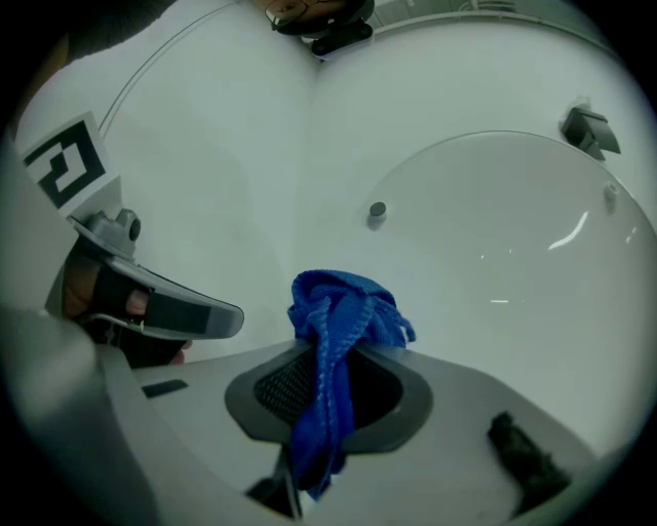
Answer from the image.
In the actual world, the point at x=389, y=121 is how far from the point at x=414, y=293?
0.587 meters

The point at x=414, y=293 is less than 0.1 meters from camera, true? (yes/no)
No

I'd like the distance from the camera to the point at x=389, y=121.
0.429 meters

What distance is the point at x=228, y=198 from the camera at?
0.414 meters

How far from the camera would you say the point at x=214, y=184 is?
0.375 meters

